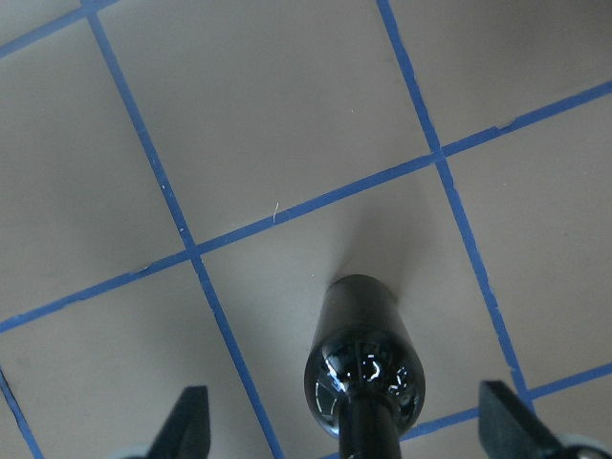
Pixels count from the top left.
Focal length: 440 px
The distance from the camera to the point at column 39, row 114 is 414 millimeters.
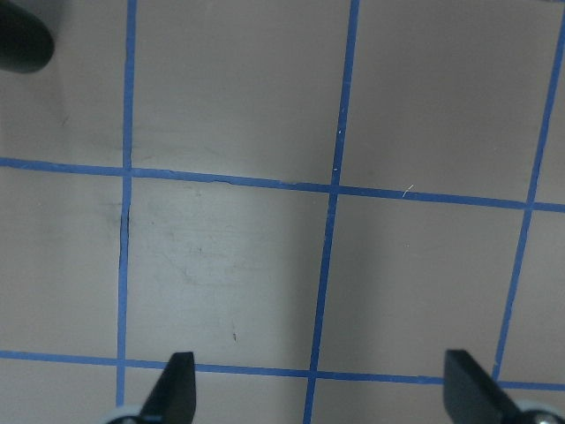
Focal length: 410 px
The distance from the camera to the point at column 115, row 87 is 455 millimeters.
